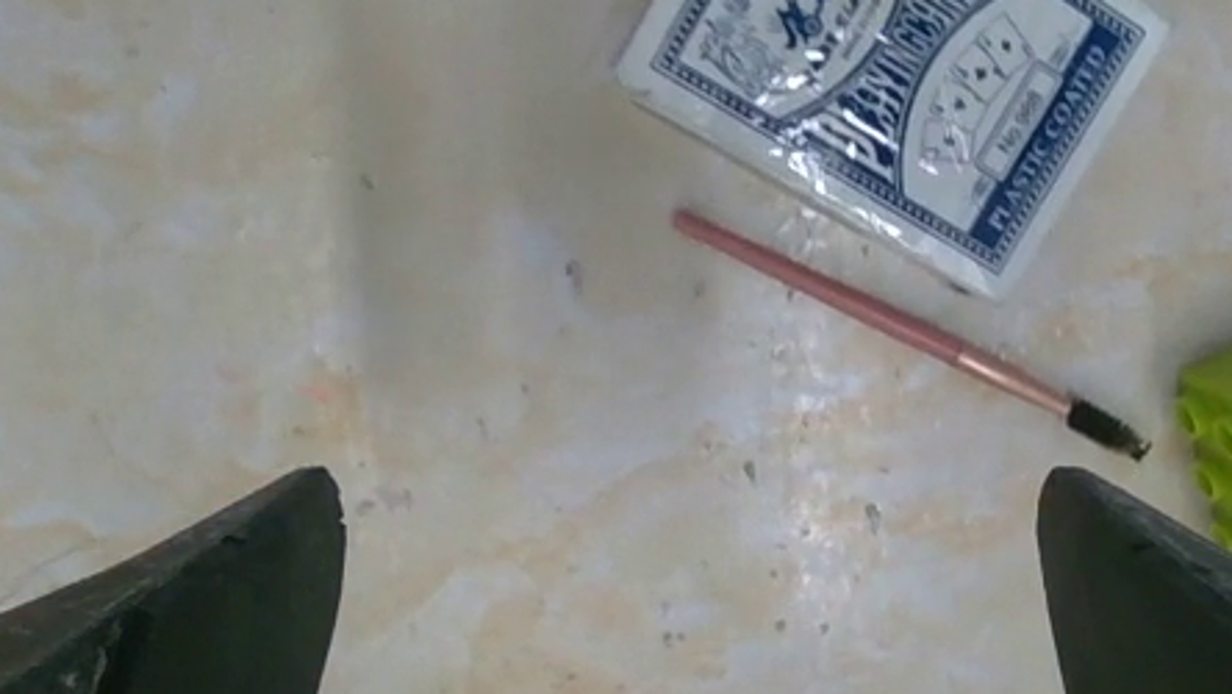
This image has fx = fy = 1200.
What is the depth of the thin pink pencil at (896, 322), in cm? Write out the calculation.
Physical size ≈ 11.8 cm
Endpoints: (676, 211), (1146, 449)
Size in pixels = √((1146 - 676)² + (449 - 211)²) = 527 px
Distance from the camera = focal length × physical size / size in pixels = 1200 × 11.8 / 527 = 26.9 cm
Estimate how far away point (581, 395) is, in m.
0.25
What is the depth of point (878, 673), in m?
0.27
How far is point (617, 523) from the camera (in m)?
0.26
